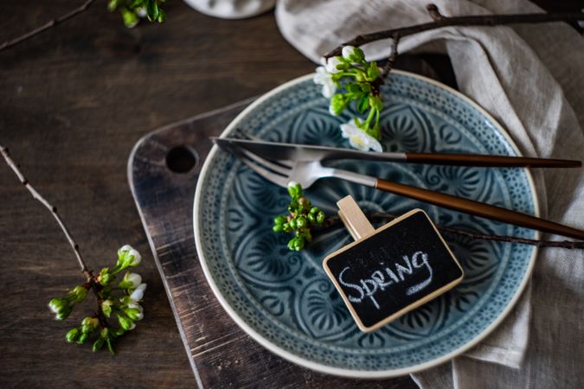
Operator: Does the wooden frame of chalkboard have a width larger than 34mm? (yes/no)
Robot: Yes
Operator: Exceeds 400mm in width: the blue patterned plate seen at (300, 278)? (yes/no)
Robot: No
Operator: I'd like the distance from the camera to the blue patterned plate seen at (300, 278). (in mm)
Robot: 534mm
